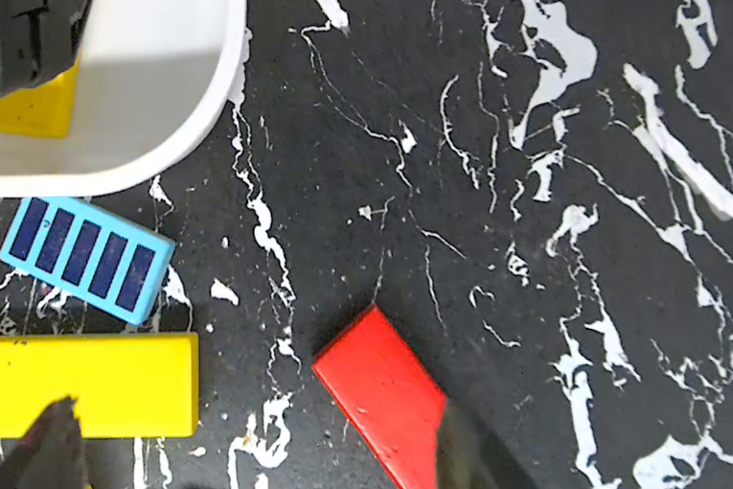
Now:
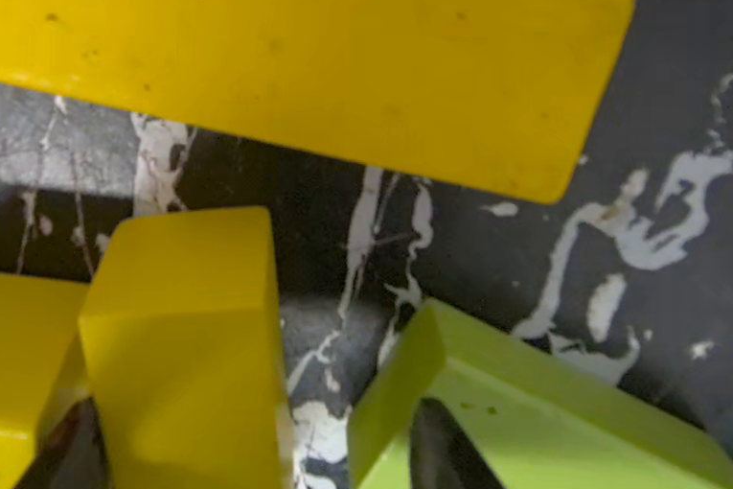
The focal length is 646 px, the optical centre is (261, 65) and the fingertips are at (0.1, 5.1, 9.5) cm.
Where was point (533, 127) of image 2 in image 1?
[170, 402]
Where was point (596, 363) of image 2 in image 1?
out of view
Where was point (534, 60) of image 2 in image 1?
[163, 374]
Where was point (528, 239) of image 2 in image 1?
[215, 465]
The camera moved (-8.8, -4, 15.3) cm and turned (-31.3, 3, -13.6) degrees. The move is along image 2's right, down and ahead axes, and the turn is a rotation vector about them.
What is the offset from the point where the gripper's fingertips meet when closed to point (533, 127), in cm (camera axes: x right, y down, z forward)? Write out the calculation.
Same point in image 1: (170, 402)
Lens distortion: small
With the camera's turn undone = (170, 402) rotated by (31.3, -3, 13.6) degrees = (116, -4)
Disparity in x = 116 - 533 = -417 px
Pixels from centre = 116 - 261 = -145 px
Depth = (focal length * move right - pixels from centre * move ahead) / disparity = (646 * (-8.8) - (-145) * 15.3) / (-417) = (-5684.8 - (-2218.5)) / (-417) = -3466.3 / (-417) = 8.3 cm
Right of the camera = (x - centre x) * depth / focal length = (533 - 261) * 8.3 / 646 = 3.5 cm
Down from the camera = (y - centre y) * depth / focal length = (127 - 65) * 8.3 / 646 = 0.8 cm
From the fingertips = (right, down, depth) - fingertips = (3.5, 0.8, 8.3) - (0.1, 5.1, 9.5) = (3.4, -4.3, -1.2) cm
Is that point where the fingertips would close? no
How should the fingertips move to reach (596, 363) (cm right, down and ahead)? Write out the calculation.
Same point in image 1: out of view, so can't triangulate
Estimated depth: about 11.3 cm
Right of the camera: about 5.9 cm
Down from the camera: about 4.9 cm
From the fingertips = (right, down, depth) - fingertips = (5.9, 4.9, 11.3) - (0.1, 5.1, 9.5) = (5.8, -0.2, 1.8) cm
Is that point where the fingertips would close? no
